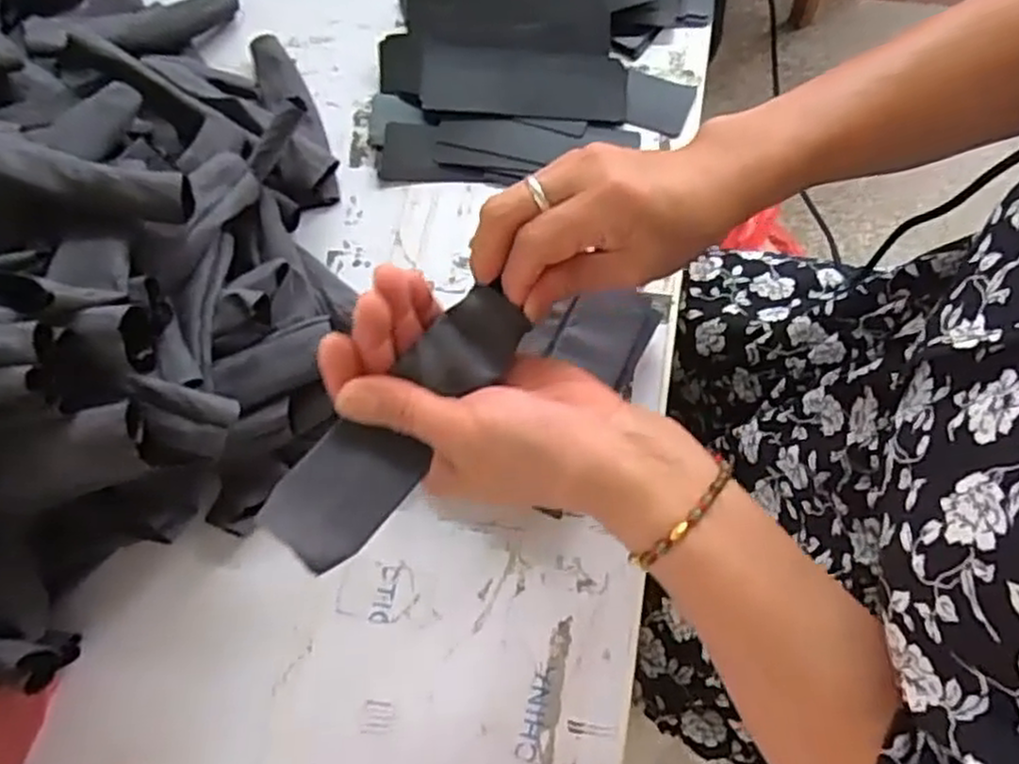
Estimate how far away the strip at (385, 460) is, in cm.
33.0
